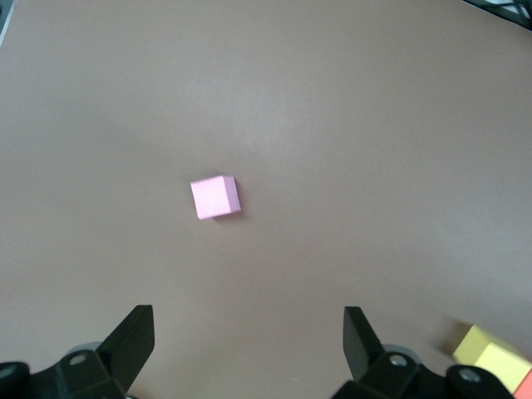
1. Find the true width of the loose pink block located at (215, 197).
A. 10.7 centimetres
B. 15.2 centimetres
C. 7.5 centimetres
C. 7.5 centimetres
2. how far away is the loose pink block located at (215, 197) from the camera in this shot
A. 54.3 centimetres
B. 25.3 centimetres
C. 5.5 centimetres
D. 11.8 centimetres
A. 54.3 centimetres
